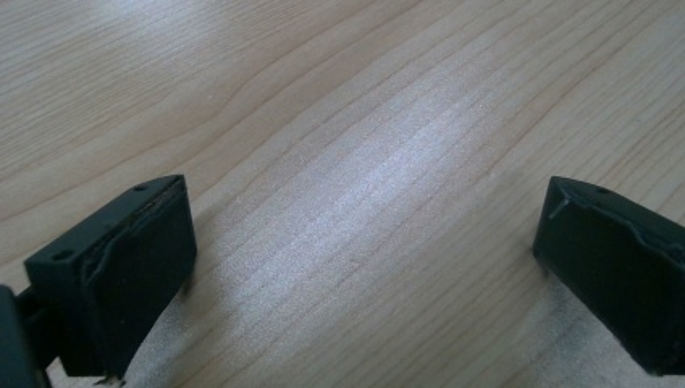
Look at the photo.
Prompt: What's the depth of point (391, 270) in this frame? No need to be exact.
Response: Around 0.10 metres.

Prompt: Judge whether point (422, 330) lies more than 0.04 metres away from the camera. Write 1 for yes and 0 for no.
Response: 1

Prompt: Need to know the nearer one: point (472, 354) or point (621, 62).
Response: Point (472, 354).

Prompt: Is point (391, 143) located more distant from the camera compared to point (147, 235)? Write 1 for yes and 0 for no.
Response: 1

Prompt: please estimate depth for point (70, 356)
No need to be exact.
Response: Around 0.06 metres.

